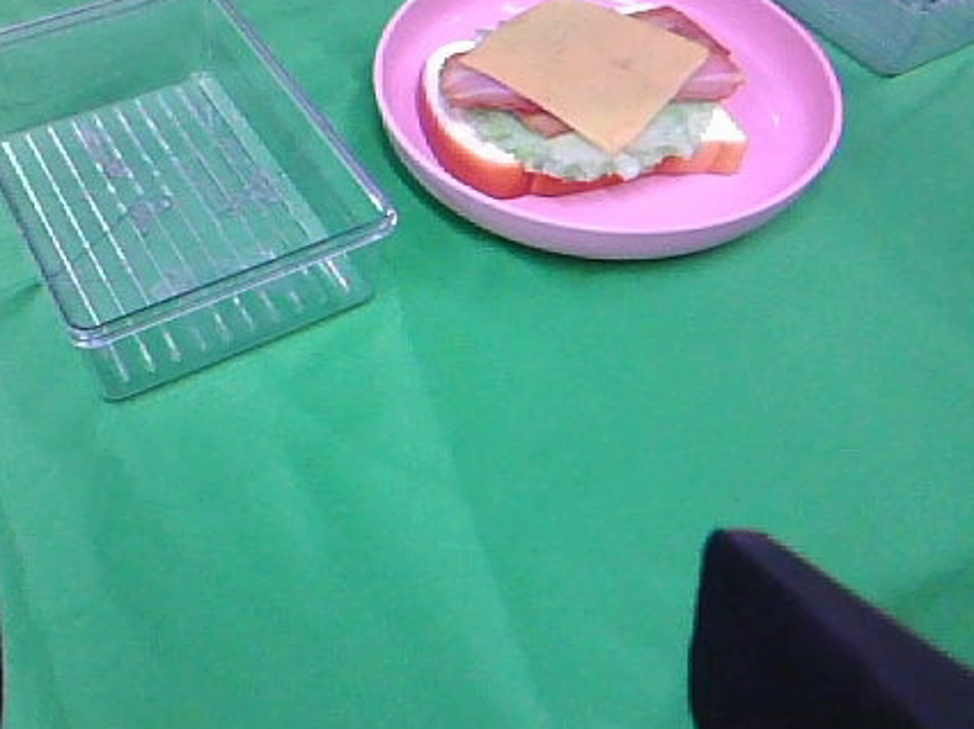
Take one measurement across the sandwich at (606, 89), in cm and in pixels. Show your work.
True span ~ 14.6 cm
Opposite edges: (420, 113), (740, 72)
Span in the image = sqrt((740 - 420)**2 + (113 - 72)**2) = 323 px
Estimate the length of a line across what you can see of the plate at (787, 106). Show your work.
True span ~ 20.8 cm
Opposite edges: (376, 100), (842, 100)
Span in the image = 842 - 376 = 466 px
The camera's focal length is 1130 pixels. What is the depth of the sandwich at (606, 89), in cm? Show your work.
Distance from the camera = focal length * true span / span in the image = 1130 * 14.6 / 323 = 51.1 cm
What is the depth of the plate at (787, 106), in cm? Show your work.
Distance from the camera = focal length * true span / span in the image = 1130 * 20.8 / 466 = 50.4 cm
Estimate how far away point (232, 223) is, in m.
0.501
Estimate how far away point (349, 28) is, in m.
0.597
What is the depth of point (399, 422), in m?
0.432
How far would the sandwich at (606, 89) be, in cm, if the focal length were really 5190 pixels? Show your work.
Distance from the camera = focal length * true span / span in the image = 5190 * 14.6 / 323 = 234.6 cm
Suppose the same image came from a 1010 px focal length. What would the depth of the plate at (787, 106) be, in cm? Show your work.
Distance from the camera = focal length * true span / span in the image = 1010 * 20.8 / 466 = 45.1 cm
